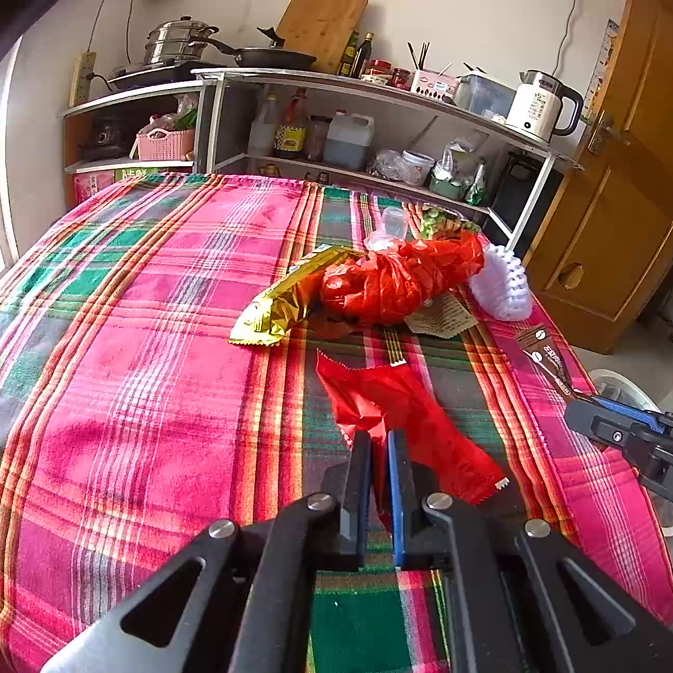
Q: How much is the width of the red wrapper located at (383, 286), in cm?
A: 4.5 cm
Q: How far off is the red wrapper located at (383, 286) from whoever took this picture, in cm?
A: 18.9 cm
Q: How far from the red plastic bag located at (414, 412) is the red wrapper located at (383, 286), in cm?
A: 8.2 cm
Q: Out of the red plastic bag located at (414, 412) and the kettle, which is closer in?
A: the red plastic bag
